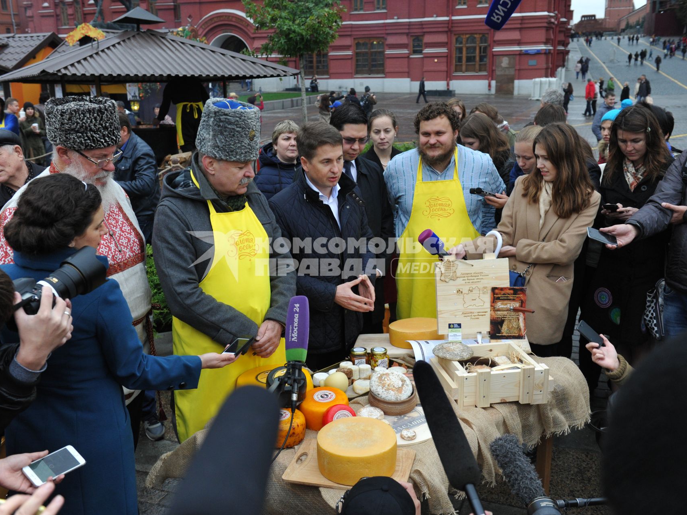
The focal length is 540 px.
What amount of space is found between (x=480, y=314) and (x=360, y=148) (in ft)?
5.96

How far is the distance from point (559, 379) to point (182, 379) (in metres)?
1.95

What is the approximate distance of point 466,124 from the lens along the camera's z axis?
538cm

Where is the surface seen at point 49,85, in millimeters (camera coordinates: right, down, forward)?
(-5964, -3488, 10929)

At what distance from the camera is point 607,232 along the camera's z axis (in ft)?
10.7

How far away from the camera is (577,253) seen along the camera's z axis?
3.51 metres

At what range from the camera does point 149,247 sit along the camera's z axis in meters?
5.81

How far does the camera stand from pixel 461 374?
2.64 metres

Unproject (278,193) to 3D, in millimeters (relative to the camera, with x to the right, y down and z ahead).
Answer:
(-411, -403, 3422)

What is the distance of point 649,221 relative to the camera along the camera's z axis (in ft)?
10.7

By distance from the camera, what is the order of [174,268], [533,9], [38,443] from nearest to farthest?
[38,443] → [174,268] → [533,9]

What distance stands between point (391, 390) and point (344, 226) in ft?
4.05

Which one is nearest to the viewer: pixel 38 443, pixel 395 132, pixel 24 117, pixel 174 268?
pixel 38 443

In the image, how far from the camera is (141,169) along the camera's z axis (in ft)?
16.9

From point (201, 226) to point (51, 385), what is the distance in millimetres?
1057

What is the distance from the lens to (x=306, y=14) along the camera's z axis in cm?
1772

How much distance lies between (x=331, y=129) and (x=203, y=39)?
13.6 meters

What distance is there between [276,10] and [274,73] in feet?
36.5

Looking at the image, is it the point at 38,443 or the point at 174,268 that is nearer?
the point at 38,443

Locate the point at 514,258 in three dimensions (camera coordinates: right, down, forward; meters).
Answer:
(1.15, 0.01, 3.66)

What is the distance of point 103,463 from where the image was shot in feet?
6.67

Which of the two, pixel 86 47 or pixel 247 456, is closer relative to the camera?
pixel 247 456

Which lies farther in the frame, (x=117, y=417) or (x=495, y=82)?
(x=495, y=82)
